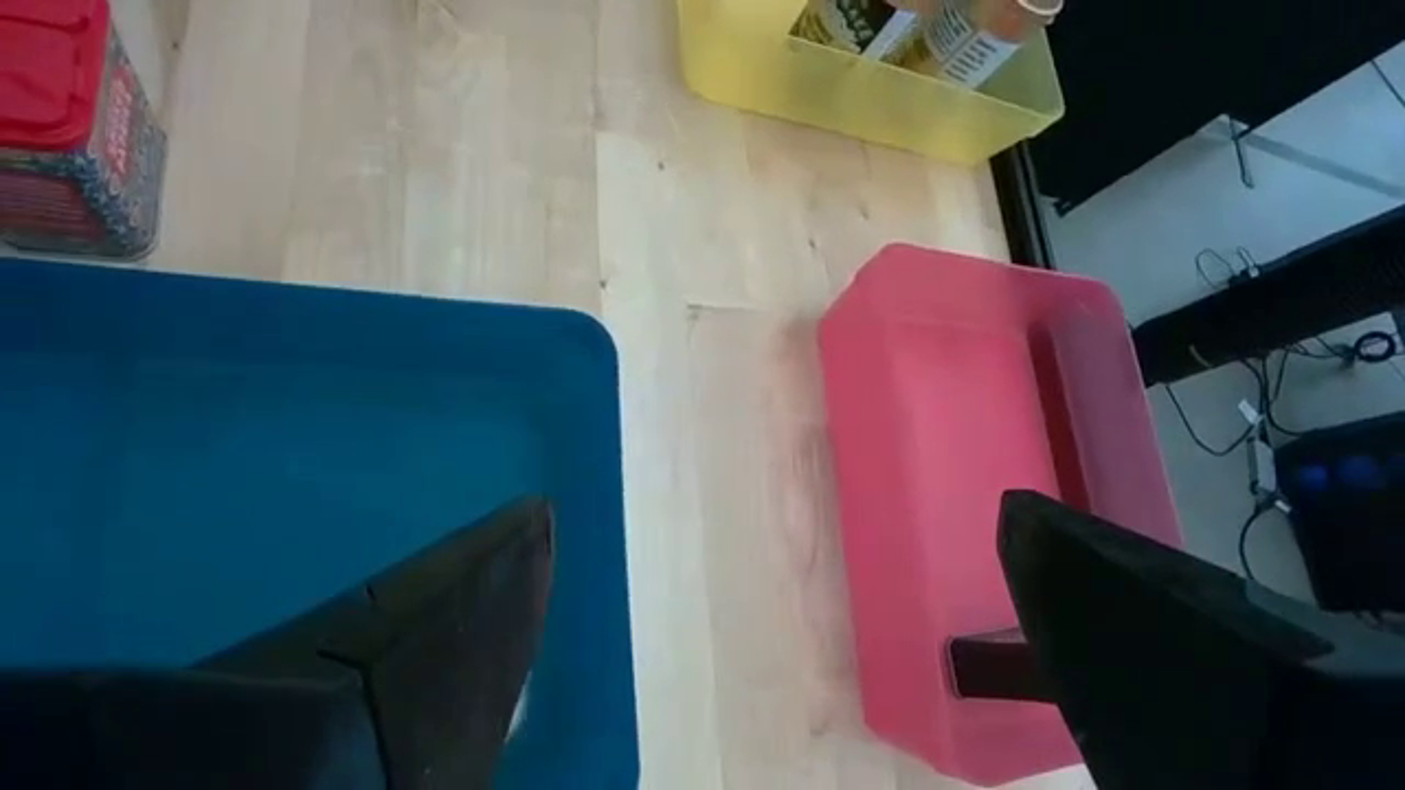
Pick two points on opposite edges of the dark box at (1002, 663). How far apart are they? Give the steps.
True size ≈ 3.3 cm
Endpoints: (1002, 630), (1002, 698)
Apparent size = 698 − 630 = 68 px
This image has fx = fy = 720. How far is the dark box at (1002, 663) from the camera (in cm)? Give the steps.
Distance from the camera = focal length × true size / apparent size = 720 × 3.3 / 68 = 34.9 cm
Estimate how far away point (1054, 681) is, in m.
0.090
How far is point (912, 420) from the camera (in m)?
0.423
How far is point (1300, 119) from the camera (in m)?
2.770
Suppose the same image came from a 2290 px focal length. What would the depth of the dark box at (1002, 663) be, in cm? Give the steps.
Distance from the camera = focal length × true size / apparent size = 2290 × 3.3 / 68 = 111.1 cm
